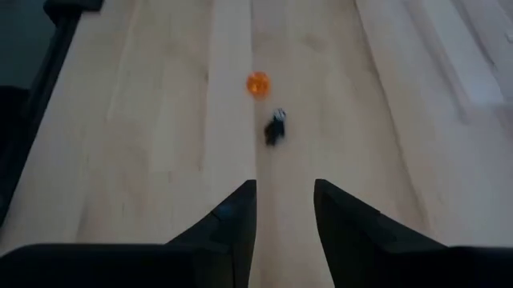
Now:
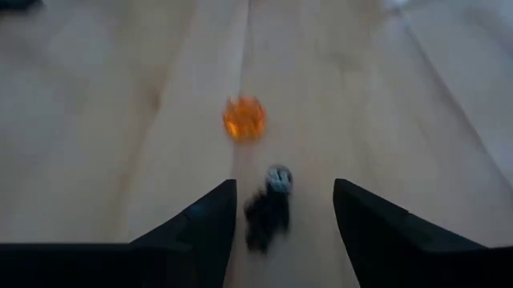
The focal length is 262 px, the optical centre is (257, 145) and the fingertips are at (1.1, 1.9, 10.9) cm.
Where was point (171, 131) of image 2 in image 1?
[218, 94]
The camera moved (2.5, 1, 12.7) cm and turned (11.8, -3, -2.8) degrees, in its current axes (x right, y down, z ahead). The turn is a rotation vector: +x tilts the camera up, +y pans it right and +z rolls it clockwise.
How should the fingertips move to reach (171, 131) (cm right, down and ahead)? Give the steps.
Match in image 1: (218, 94)
Lens distortion: small
Corrected for the turn = (218, 94) rotated by (-11.8, 3, 2.8) degrees = (234, 147)
Parallax in x = 234 − 171 = 63 px
Pixels from centre = 234 − 257 = -23 px
Depth = (focal length × move right − pixels from centre × move ahead) / parallax = (262 × 2.5 − (-23) × 12.7) / 63 = (655 − (-292.1)) / 63 = 947.1 / 63 = 15.0 cm
Right of the camera = (x − centre x) × depth / focal length = (171 − 257) × 15.0 / 262 = -4.9 cm
Down from the camera = (y − centre y) × depth / focal length = (131 − 145) × 15.0 / 262 = -0.8 cm
Offset = (right, down, depth) − fingertips = (-4.9, -0.8, 15.0) − (1.1, 1.9, 10.9) = (-6.0, -2.7, 4.1) cm
Between the fingers? no
